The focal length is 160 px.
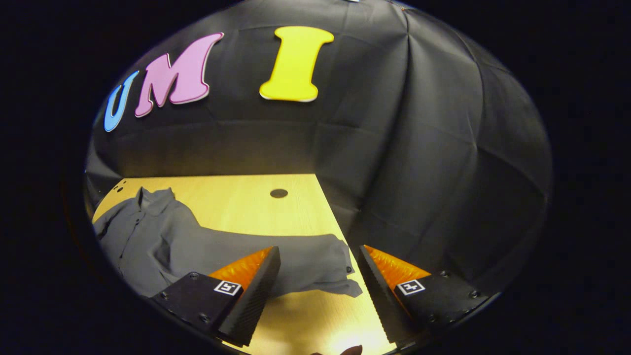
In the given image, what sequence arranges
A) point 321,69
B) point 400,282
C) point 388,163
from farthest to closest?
1. point 388,163
2. point 321,69
3. point 400,282

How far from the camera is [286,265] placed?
0.726ft

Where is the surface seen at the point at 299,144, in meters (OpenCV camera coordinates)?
(-0.054, -0.138, 0.504)

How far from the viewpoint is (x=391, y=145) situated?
0.458 m

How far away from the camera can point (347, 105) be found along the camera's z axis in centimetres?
43.7

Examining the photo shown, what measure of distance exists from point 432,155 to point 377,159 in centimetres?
20.1

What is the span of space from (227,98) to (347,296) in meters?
0.574

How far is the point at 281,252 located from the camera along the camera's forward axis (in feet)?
0.808

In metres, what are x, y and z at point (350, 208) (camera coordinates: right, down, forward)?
(0.131, 0.119, 0.595)

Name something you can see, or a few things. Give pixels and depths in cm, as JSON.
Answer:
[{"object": "cuff", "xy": [340, 262], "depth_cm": 23.2}]

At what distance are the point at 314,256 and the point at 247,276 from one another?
0.594 feet

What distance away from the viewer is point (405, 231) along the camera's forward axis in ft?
1.330

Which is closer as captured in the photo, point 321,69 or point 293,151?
point 321,69

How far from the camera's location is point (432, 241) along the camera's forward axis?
1.134ft

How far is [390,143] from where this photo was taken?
0.462m

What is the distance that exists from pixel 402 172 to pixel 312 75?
0.414 metres

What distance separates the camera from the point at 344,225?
23.95 inches

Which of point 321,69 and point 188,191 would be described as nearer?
point 321,69
